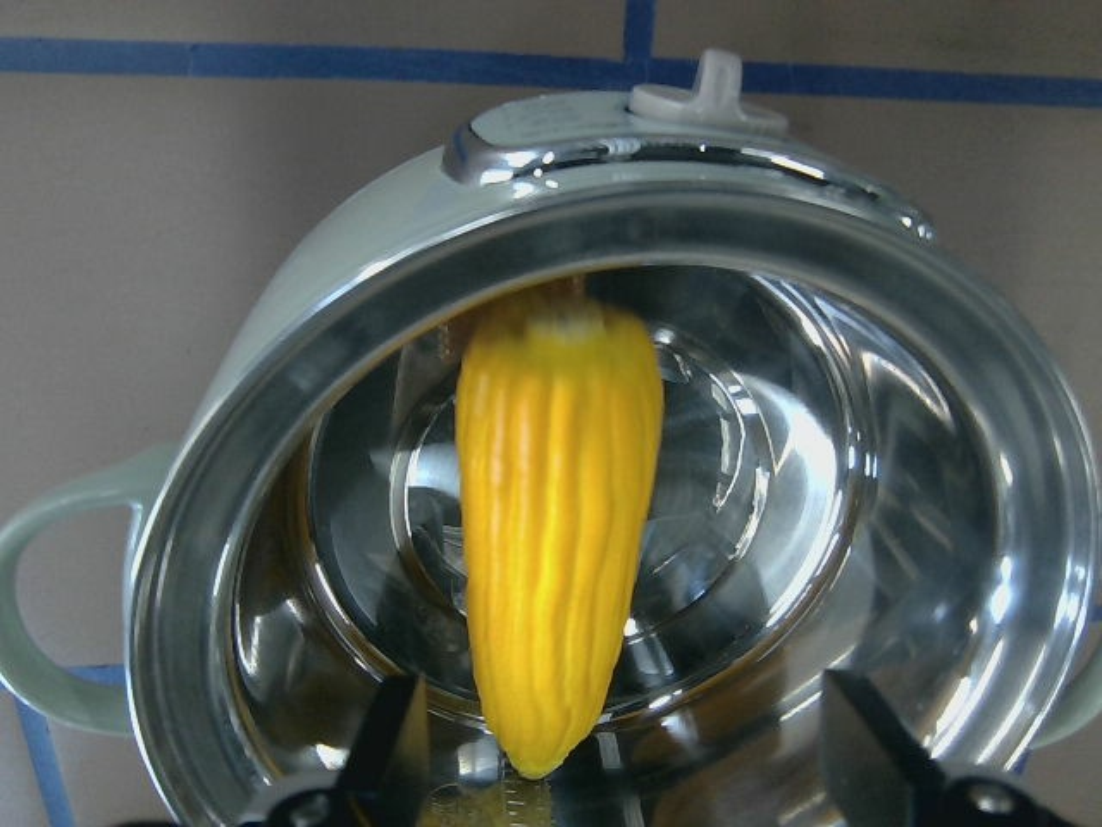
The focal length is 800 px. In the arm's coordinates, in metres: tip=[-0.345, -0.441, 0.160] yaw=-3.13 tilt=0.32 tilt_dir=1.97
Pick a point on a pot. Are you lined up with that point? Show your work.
Pot: pixel (873, 507)
Spot straight below the gripper: (575, 549)
Gap right in the picture ≈ 0.104 m
Gap up in the picture ≈ -0.015 m, ignoring height (the point only appears above the landing spot because of the viewpoint)
Picture right, in the arm's axes = (cos(yaw), sin(yaw)) = (cos(-3.13), sin(-3.13)) = (-1.000, -0.012)
Picture up, in the arm's axes = (-sin(yaw), cos(yaw)) = (0.012, -1.000)
Move = gap right × picture right + gap up × picture up = 0.104 × (-1.000, -0.012) + (-0.015) × (0.012, -1.000) = (-0.104, 0.014) m
New position = tip + move = (-0.345, -0.441) + (-0.104, 0.014) = (-0.449, -0.427) m
Length of the move = √((-0.104)² + 0.014²) = 0.105 m
Lined up (within 0.02 m)? 0.105 ≥ 0.02, so no
